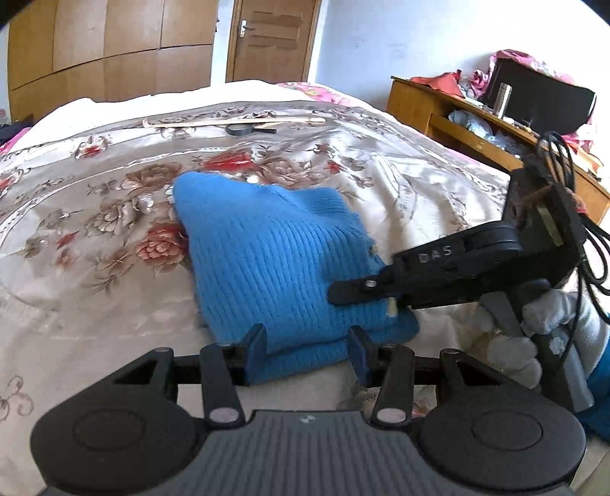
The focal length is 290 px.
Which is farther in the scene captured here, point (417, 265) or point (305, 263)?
point (305, 263)

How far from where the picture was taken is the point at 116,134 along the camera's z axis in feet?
1.602

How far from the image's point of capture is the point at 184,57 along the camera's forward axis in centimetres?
152.2

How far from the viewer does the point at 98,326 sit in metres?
0.184

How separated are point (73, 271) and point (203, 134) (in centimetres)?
45.9

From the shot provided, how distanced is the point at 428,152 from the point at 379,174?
35.2cm

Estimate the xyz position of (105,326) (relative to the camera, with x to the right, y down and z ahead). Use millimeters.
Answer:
(-164, 50, 186)

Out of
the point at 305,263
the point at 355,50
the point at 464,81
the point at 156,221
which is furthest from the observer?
the point at 355,50

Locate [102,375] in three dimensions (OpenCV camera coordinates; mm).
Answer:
(-149, 80, 155)

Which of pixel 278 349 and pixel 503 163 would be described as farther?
pixel 503 163

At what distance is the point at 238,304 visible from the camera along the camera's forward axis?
0.187 meters

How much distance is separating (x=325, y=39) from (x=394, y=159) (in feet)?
9.014

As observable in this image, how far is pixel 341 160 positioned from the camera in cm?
45.9

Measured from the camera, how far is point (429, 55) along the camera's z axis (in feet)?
4.806

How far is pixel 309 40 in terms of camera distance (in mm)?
2298

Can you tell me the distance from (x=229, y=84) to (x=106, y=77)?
1283mm

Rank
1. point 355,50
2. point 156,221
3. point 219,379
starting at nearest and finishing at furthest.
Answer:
point 219,379, point 156,221, point 355,50

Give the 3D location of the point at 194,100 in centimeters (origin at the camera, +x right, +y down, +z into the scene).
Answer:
(-37.4, -54.6, 77.9)

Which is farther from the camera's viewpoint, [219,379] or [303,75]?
[303,75]

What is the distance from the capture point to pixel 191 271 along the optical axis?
24.8 centimetres

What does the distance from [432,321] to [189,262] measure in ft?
0.789

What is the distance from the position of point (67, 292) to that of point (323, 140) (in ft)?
1.585

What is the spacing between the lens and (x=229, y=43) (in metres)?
1.967
